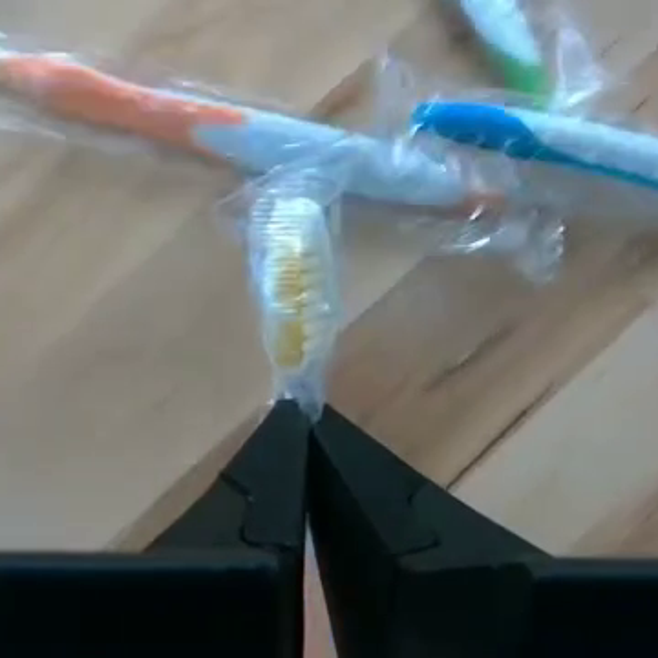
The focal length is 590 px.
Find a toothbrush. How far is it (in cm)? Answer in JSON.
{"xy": [636, 158], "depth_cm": 13.1}
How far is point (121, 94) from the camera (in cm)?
14.1
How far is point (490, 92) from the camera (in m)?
0.140
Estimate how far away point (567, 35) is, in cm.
14.0
